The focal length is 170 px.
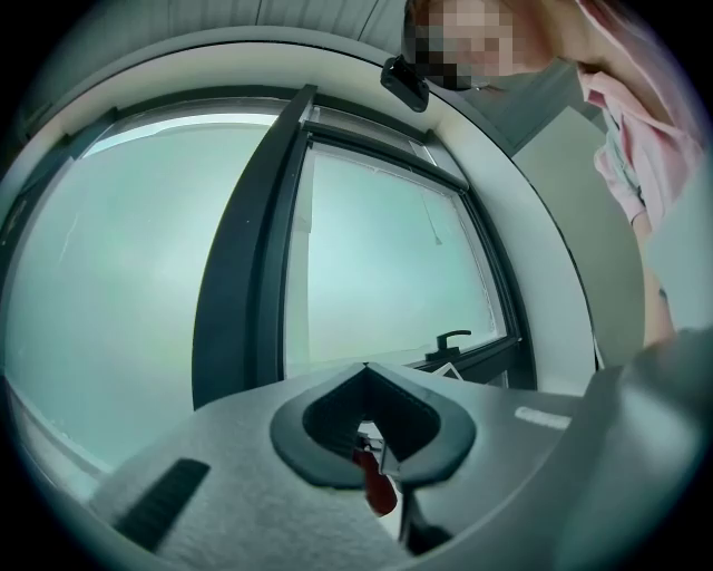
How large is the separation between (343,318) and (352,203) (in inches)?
14.67

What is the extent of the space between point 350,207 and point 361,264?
20.5 cm

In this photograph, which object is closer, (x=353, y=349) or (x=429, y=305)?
(x=353, y=349)

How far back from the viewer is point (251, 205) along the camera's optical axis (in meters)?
0.27

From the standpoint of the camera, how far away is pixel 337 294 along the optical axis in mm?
389

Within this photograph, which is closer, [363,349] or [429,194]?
[363,349]

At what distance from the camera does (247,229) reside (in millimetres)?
251

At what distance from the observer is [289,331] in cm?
32.0

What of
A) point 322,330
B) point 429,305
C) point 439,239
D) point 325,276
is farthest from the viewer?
point 439,239

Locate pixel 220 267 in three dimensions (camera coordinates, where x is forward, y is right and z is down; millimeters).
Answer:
(213, -211, -25)

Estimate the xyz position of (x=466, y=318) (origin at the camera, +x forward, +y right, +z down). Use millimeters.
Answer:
(517, 371, 122)

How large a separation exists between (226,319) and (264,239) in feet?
0.49

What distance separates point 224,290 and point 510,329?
0.86m

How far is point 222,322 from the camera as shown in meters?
0.19

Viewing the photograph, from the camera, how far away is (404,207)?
61.6 centimetres

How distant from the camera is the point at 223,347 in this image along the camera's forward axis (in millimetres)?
179

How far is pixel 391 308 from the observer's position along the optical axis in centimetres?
42.6
